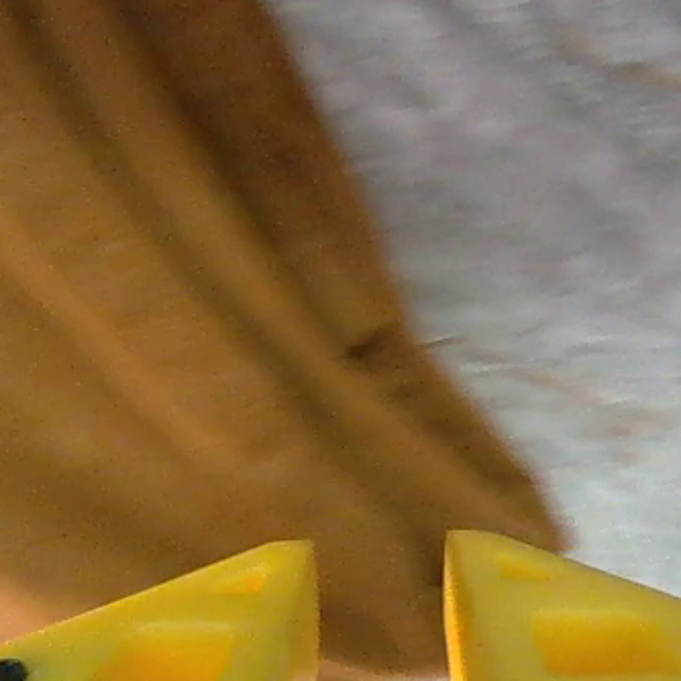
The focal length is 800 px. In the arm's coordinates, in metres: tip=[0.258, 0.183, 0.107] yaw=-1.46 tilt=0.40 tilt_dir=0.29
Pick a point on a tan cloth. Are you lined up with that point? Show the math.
Tan cloth: at (70, 343)
Going straight down, the gripper lands at: (410, 411)
Gap right in the image: about -0.078 m
Gap up in the image: about 0.017 m
Image right, in the arm's axes = (cos(yaw), sin(yaw)) = (cos(-1.46), sin(-1.46)) = (0.111, -0.994)
Image up, in the arm's axes = (-sin(yaw), cos(yaw)) = (0.994, 0.111)
Move = gap right * image right + gap up * image up = -0.078 * (0.111, -0.994) + 0.017 * (0.994, 0.111) = (0.008, 0.079) m
Target = tip + move = (0.258, 0.183) + (0.008, 0.079) = (0.266, 0.262) m
Length of the move = sqrt(0.008^2 + 0.079^2) = 0.079 m
Lined up (within 0.02 m)? 0.079 >= 0.02, so no
